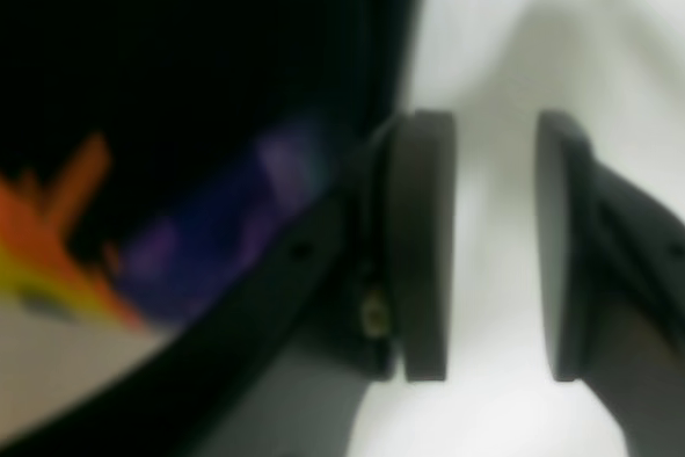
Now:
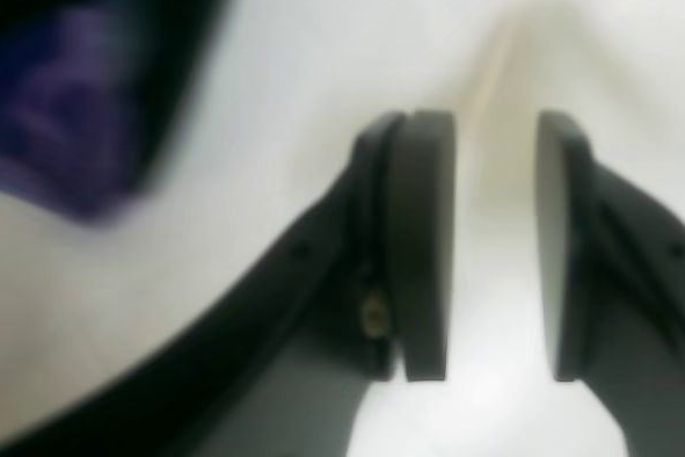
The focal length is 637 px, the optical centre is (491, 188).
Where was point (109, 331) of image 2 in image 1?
hidden
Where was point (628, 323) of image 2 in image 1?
on the gripper
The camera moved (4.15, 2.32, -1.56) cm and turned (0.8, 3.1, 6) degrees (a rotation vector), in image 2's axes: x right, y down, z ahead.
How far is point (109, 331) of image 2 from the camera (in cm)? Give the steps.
Match in image 1: hidden, so can't triangulate
Estimated depth: about 18.2 cm
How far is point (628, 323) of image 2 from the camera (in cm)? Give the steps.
Match in image 1: it moves with the camera, so can't triangulate
Estimated depth: about 8.3 cm
